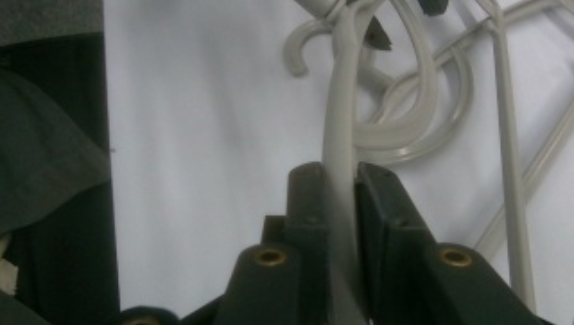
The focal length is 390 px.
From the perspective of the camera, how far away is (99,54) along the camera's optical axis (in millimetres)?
393

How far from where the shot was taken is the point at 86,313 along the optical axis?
0.892ft

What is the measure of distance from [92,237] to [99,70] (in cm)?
17.0

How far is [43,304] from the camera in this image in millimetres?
273

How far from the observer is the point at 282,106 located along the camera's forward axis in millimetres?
262

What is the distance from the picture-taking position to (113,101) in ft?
0.869

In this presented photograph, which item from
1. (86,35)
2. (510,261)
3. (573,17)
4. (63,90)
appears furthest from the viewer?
(86,35)

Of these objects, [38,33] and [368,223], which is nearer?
[368,223]

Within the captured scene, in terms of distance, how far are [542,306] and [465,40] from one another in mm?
181

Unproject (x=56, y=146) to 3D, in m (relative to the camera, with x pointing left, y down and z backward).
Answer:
(0.190, -0.013, -0.328)

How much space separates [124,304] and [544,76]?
12.23 inches

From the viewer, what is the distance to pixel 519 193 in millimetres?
228

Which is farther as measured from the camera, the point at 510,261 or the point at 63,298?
the point at 63,298

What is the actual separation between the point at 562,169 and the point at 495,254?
0.077 meters

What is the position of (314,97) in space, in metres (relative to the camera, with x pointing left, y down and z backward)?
(-0.019, -0.044, -0.265)

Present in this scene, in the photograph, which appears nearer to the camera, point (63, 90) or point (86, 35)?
point (63, 90)

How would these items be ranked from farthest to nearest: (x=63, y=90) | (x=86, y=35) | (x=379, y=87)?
1. (x=86, y=35)
2. (x=63, y=90)
3. (x=379, y=87)

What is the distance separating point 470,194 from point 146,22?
0.844 feet

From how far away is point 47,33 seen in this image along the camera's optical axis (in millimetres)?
1144

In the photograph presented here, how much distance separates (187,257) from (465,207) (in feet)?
0.544

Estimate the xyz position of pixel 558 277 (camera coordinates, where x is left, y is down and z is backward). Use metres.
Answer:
(-0.154, 0.065, -0.212)

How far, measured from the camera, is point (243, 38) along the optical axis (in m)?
0.287

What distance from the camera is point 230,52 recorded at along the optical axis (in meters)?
0.282
